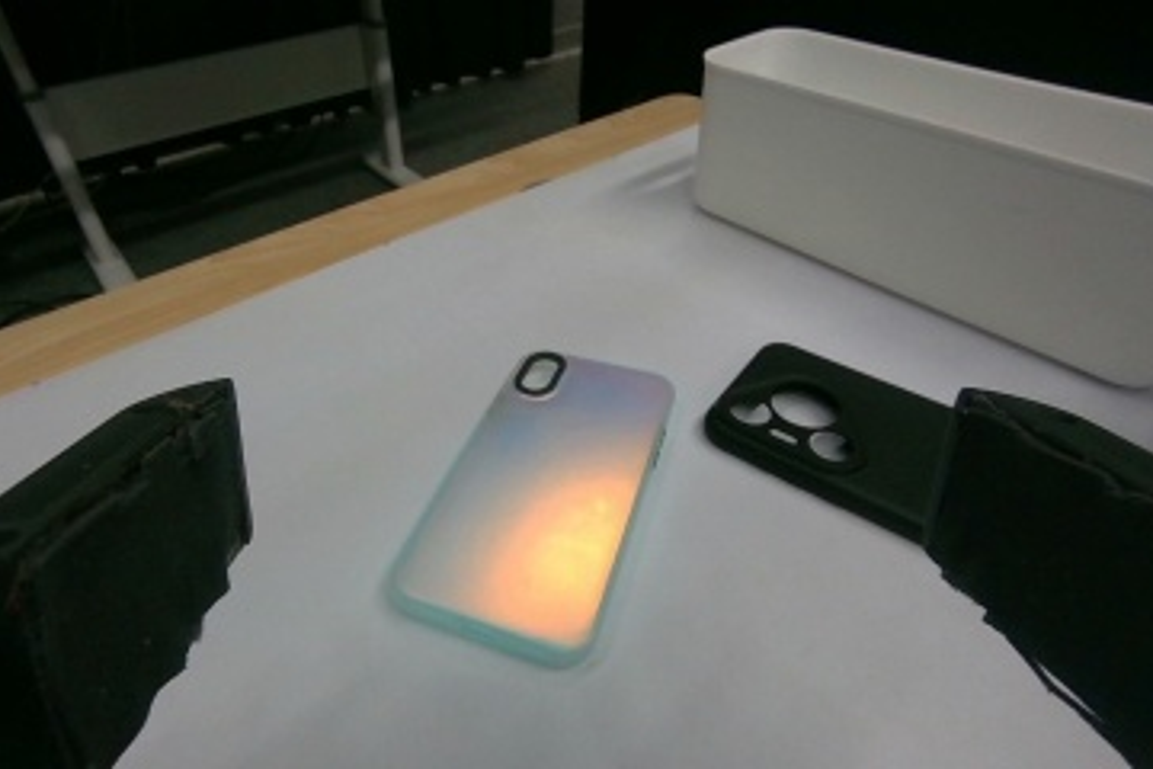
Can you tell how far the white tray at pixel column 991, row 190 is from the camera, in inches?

12.3 in

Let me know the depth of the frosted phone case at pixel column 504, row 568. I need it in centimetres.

24.2 cm

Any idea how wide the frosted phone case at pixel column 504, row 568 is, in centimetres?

7.3 cm

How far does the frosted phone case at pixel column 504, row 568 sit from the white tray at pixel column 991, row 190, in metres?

0.277 m

